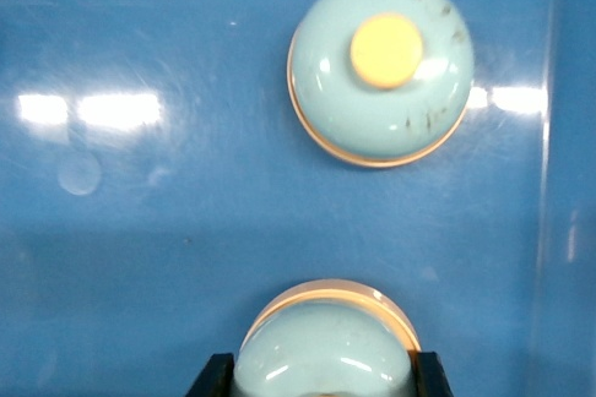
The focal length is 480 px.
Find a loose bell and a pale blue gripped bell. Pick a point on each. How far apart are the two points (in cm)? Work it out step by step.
Loose bell: pixel (380, 69), depth ≈ 13.1 cm
Pale blue gripped bell: pixel (325, 389), depth ≈ 12.7 cm
Offset in the image plane ≈ 8.8 cm
Depth offset = 13.1 − 12.7 = 0.4 cm
Distance = √(offset in the image plane² + depth offset²) = √(8.8² + 0.4²) = 8.8 cm
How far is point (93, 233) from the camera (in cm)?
17.5
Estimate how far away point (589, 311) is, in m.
0.158
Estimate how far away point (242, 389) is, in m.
0.134
